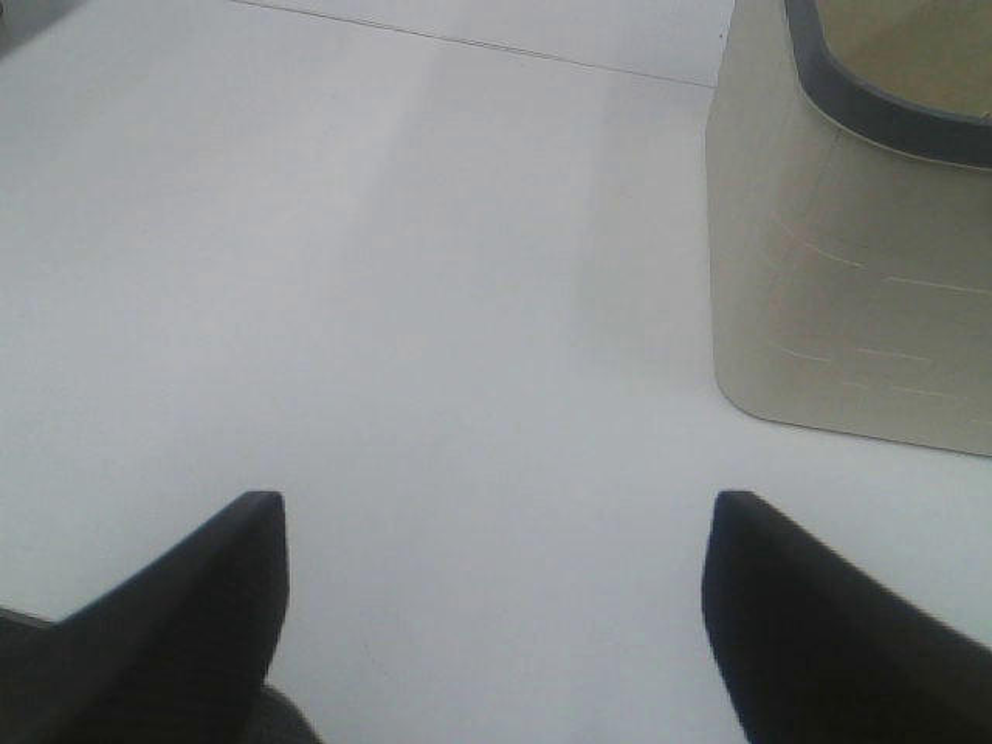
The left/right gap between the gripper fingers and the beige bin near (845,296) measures 6.4 inches right.
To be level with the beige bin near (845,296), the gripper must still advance 9.2 inches.
